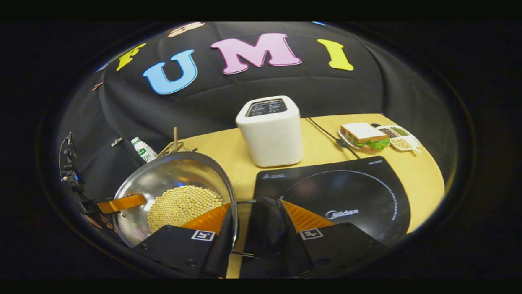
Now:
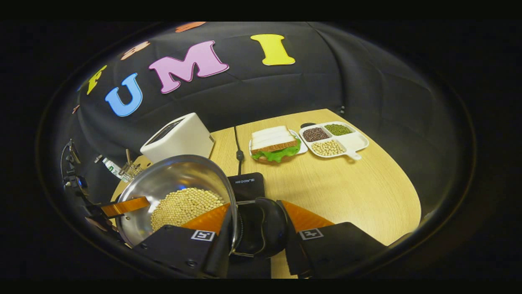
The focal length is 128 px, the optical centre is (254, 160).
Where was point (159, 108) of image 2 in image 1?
[214, 88]
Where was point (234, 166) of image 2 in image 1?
[339, 154]
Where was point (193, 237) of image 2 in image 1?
on the gripper
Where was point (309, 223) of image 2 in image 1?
on the gripper
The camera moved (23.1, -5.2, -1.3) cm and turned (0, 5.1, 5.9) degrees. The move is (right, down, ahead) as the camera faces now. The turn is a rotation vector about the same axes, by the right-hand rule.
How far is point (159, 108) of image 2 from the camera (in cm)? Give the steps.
In image 1: (214, 88)
Lens distortion: too large to triangulate
Depth: about 44.4 cm
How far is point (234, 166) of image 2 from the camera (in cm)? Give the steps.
In image 1: (339, 154)
Lens distortion: too large to triangulate
Depth: about 29.3 cm
